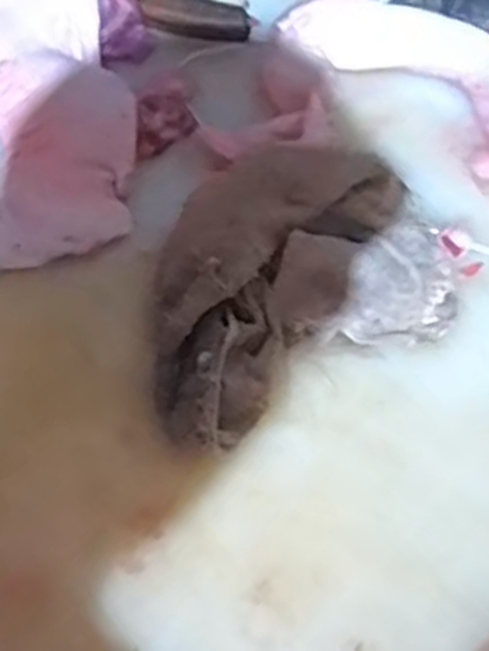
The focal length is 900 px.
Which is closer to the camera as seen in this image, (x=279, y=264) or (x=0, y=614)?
(x=0, y=614)

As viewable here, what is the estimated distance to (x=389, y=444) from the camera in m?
0.572

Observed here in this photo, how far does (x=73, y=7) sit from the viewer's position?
67.3 cm

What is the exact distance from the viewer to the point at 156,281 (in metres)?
0.611

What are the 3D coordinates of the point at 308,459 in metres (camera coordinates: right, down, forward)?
(0.040, 0.084, 0.558)

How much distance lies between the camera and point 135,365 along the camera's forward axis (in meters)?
0.587

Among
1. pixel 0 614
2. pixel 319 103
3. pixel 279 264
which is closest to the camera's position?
pixel 0 614

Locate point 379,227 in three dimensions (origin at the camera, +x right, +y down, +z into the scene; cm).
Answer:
(8.6, -6.2, 59.7)

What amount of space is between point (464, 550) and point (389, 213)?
0.717 feet

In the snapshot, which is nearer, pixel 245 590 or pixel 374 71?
pixel 245 590

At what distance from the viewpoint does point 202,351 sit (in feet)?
1.852

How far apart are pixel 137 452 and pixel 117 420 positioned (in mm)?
25

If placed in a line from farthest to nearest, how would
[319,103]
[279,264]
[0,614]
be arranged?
[319,103] > [279,264] > [0,614]

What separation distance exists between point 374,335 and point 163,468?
0.545 ft

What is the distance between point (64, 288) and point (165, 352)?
0.096 metres

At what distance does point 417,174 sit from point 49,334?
296 mm

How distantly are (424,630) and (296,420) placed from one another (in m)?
0.149

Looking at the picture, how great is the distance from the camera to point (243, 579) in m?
0.528

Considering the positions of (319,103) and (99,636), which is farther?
(319,103)

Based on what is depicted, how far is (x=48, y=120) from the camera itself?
2.061 feet

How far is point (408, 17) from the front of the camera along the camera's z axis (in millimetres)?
730

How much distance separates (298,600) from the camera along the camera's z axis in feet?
1.716

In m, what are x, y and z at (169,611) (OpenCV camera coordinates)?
(-0.044, 0.170, 0.518)
